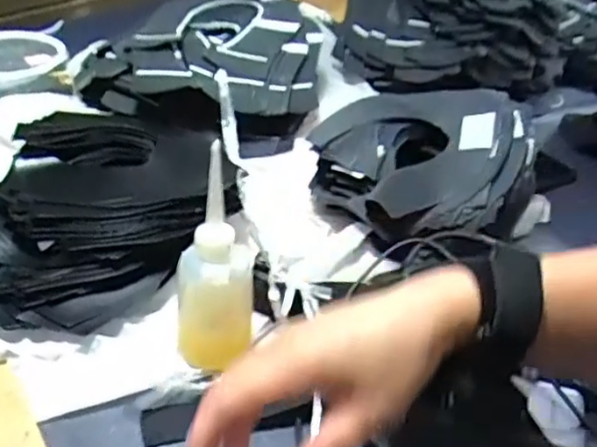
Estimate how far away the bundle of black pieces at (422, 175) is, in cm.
67.9
